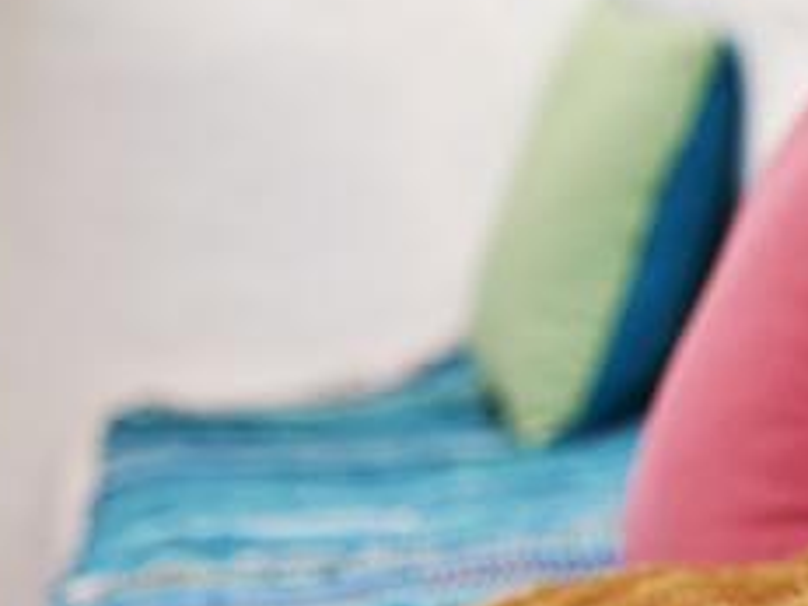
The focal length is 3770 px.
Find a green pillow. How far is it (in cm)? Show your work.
Position in the image: (606, 222)
Edges: (536, 443), (673, 15)
Span in the image = sqrt((673 - 536)**2 + (443 - 15)**2) = 449 px
Real span ~ 33.0 cm
Depth = focal length * real span / span in the image = 3770 * 33.0 / 449 = 277.1 cm
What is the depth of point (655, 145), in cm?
276.4
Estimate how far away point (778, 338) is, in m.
1.995
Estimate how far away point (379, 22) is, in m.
3.339
